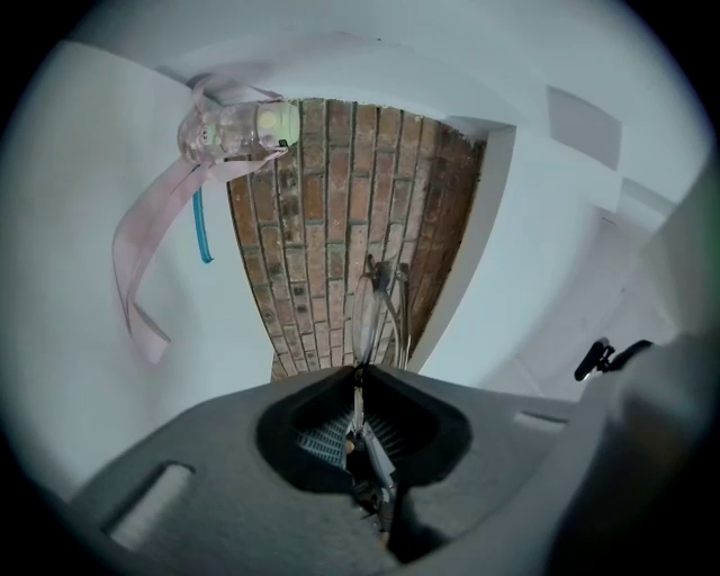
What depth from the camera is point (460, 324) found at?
631mm

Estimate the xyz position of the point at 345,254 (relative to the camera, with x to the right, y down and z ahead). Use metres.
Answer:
(-0.044, -0.096, 0.501)

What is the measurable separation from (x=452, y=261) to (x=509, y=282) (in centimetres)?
25.1

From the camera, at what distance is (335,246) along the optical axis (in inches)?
18.83

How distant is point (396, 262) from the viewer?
0.57m

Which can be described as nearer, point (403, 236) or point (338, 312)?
point (403, 236)

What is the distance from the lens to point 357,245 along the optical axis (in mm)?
494

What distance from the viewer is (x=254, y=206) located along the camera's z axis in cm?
35.8

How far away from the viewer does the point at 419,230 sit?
513mm

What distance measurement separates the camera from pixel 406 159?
0.38 meters

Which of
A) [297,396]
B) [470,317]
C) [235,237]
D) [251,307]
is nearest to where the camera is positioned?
[297,396]

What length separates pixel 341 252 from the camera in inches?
19.41

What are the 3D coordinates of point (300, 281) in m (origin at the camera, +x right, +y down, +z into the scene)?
(-0.186, -0.016, 0.514)

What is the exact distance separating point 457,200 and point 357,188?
33.8 cm

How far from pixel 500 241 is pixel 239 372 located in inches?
32.10

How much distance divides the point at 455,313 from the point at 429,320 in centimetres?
20.8
